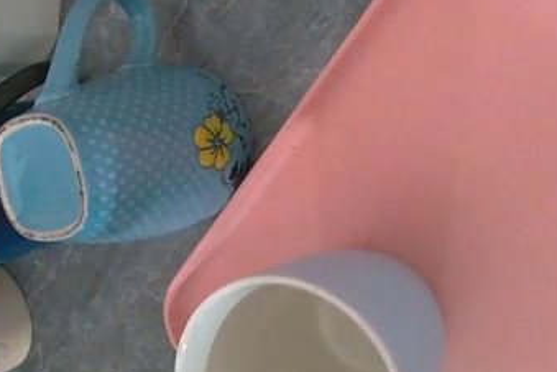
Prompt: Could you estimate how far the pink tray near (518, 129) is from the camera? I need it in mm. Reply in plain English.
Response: In camera coordinates, the pink tray near (518, 129) has a depth of 251 mm.

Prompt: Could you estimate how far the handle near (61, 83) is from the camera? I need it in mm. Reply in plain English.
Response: In camera coordinates, the handle near (61, 83) has a depth of 261 mm.

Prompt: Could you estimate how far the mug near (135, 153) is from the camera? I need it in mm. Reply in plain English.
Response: In camera coordinates, the mug near (135, 153) has a depth of 255 mm.

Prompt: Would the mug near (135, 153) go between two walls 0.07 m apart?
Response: no

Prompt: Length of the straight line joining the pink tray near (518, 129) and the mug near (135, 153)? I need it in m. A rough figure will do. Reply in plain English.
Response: The Euclidean distance from the pink tray near (518, 129) to the mug near (135, 153) measures 0.15 m.

